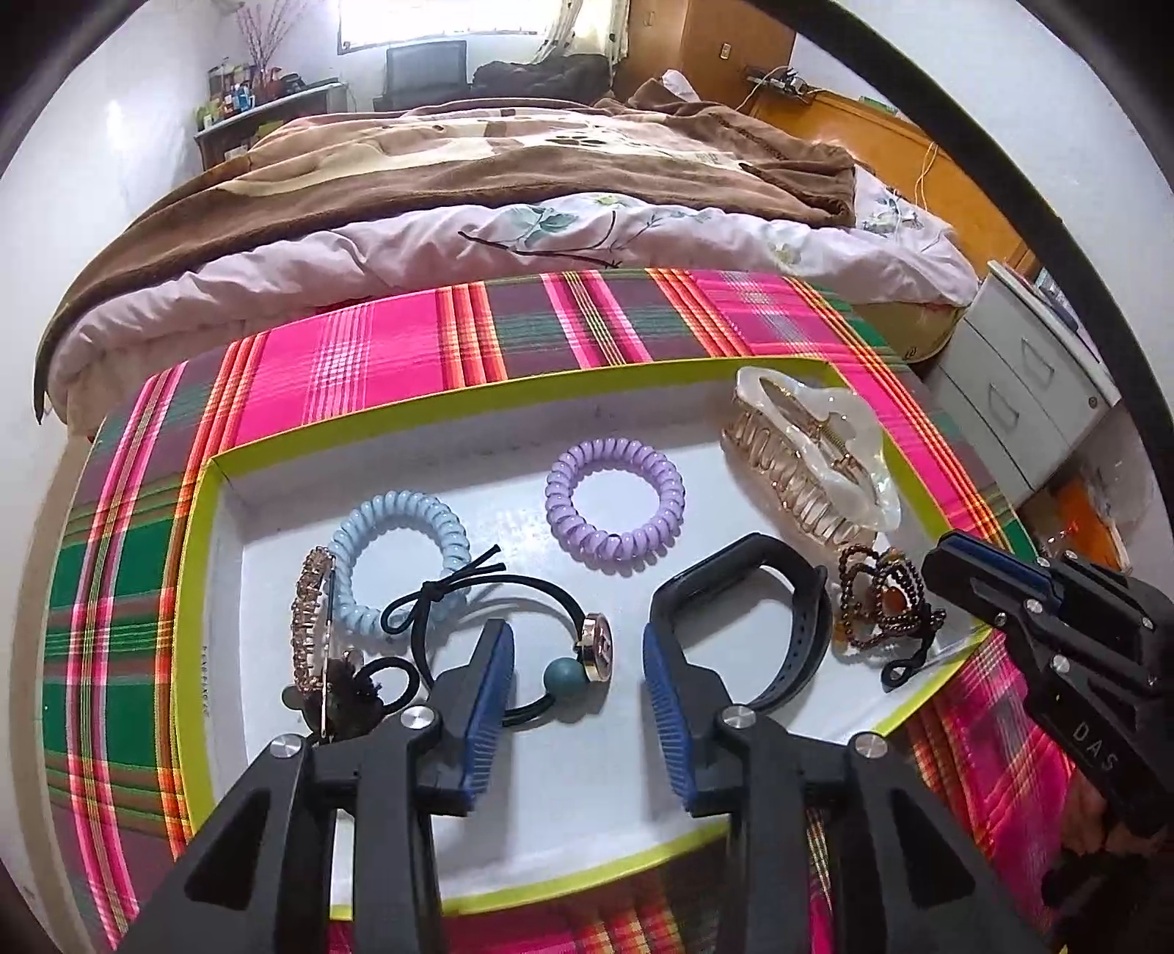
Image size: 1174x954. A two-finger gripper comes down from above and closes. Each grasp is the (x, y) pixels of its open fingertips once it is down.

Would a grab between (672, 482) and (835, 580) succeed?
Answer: No

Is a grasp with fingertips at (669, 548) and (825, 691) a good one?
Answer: Yes

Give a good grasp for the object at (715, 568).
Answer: [[681, 544], [818, 707]]

